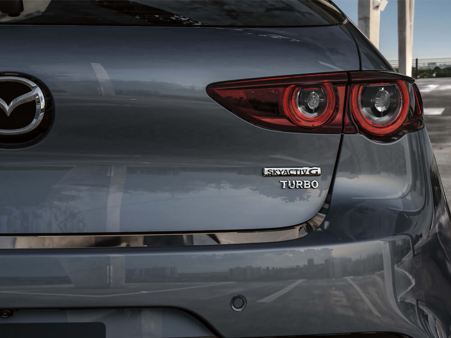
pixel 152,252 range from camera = 1.55 metres.
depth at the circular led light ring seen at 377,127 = 1.61 metres.
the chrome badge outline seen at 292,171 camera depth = 1.57 metres.
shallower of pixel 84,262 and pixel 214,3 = Pixel 84,262.
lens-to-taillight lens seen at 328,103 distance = 1.62 metres.
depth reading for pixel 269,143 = 1.58 metres.
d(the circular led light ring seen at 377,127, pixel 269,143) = 0.23 metres.
